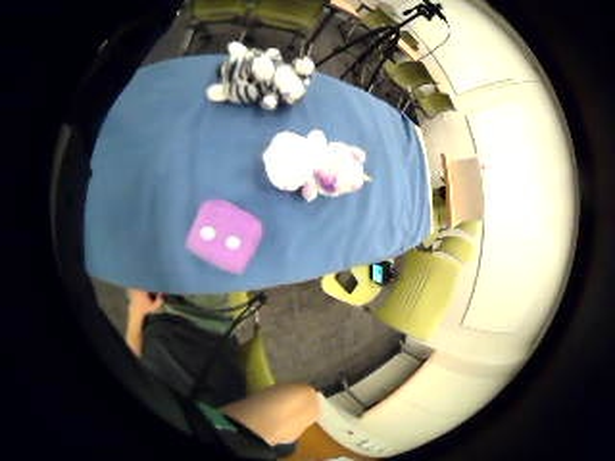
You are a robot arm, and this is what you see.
**Question:** From the camera, how far is point (x=254, y=239)?
**Answer:** Somewhere near 18.2 cm.

**Question:** What distance is point (x=243, y=227) from the camera at?
**Answer:** Roughly 17.4 cm.

**Question:** How far are point (x=254, y=239) and point (x=235, y=221) from each other?
**Answer:** I'd say 3.3 cm.

**Question:** In this picture, how far from the camera is point (x=235, y=221)?
**Answer:** It's roughly 17.1 cm from the lens.

